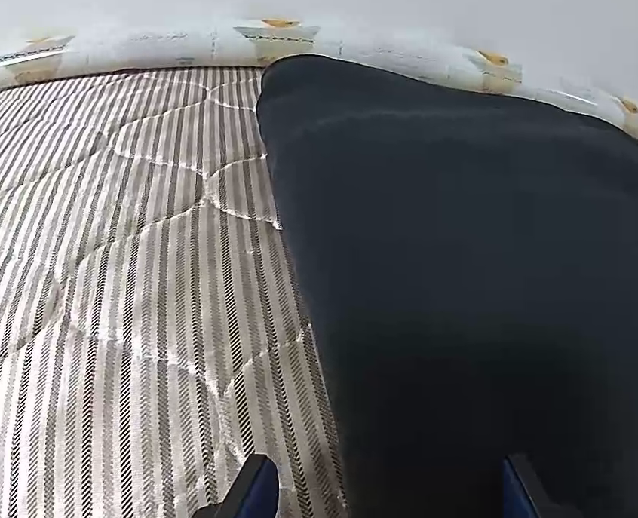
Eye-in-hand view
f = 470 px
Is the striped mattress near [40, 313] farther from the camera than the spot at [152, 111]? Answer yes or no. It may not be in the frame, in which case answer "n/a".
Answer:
no
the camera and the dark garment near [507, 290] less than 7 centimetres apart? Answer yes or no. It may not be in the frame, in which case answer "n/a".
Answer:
no
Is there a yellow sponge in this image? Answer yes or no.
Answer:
no
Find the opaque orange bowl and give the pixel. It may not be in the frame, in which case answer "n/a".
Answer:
n/a
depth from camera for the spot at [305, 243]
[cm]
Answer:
18.2 centimetres
